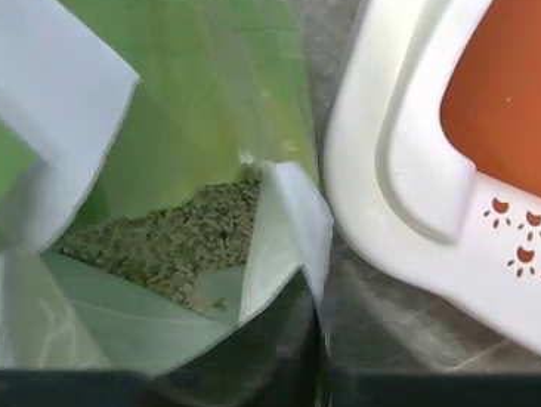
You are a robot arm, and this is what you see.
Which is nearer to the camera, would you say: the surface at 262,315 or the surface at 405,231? surface at 262,315
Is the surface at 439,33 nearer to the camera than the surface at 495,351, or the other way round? surface at 439,33
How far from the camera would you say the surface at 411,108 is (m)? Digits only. 0.213
